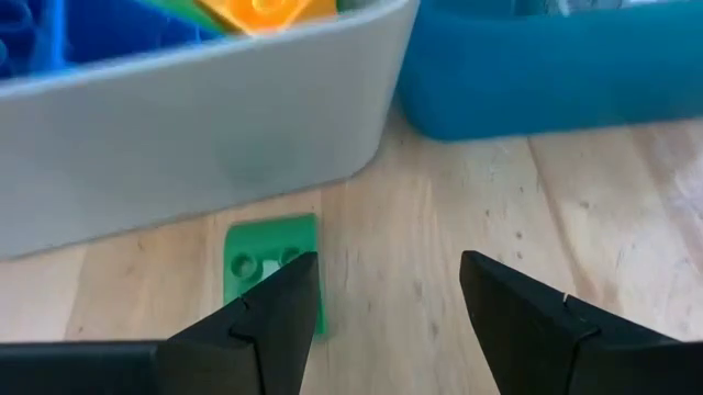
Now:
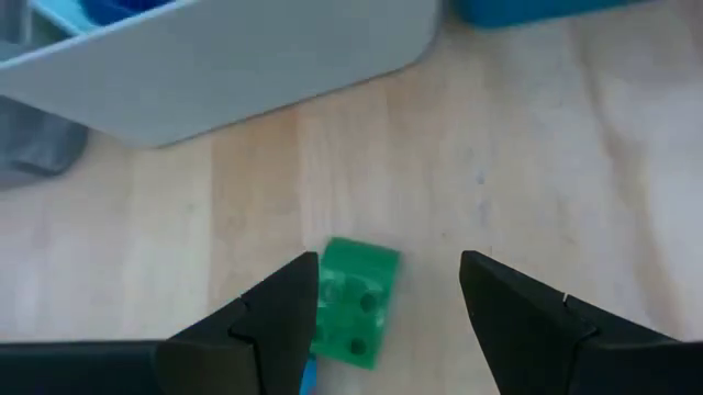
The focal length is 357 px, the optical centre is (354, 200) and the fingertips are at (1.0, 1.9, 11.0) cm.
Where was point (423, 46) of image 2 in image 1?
[367, 159]
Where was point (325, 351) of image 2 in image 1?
out of view
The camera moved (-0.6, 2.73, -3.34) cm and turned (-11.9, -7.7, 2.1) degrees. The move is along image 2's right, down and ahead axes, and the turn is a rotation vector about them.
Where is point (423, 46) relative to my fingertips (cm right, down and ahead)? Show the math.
In image 1: (367, 159)
Lens distortion: small
Without the rotation = (367, 159) rotated by (11.9, 7.7, -2.1) degrees = (414, 78)
Shift in y = 78 - 46 = 32 px
Pixels from centre = 78 - 200 = -122 px
Depth = (focal length × move down - pixels from centre × move ahead) / shift = (357 × 2.73 - (-122) × (-3.34)) / 32 = (974.61 - 407.48) / 32 = 567.13 / 32 = 17.7 cm
Right of the camera = (x - centre x) × depth / focal length = (423 - 354) × 17.7 / 357 = 3.4 cm
Down from the camera = (y - centre y) × depth / focal length = (46 - 200) × 17.7 / 357 = -7.6 cm
From the fingertips = (right, down, depth) - fingertips = (3.4, -7.6, 17.7) - (1.0, 1.9, 11.0) = (2.4, -9.5, 6.7) cm
If I closed now, would that point be between the fingertips? no
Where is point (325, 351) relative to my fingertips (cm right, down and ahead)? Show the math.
In image 1: out of view, so can't triangulate
Estimated depth ≈ 14.1 cm
Right of the camera = (x - centre x) × depth / focal length = (325 - 354) × 14.1 / 357 = -1.1 cm
Down from the camera = (y - centre y) × depth / focal length = (351 - 200) × 14.1 / 357 = 6.0 cm
From the fingertips = (right, down, depth) - fingertips = (-1.1, 6.0, 14.1) - (1.0, 1.9, 11.0) = (-2.1, 4.1, 3.1) cm
If I closed now, would that point be between the fingertips? no
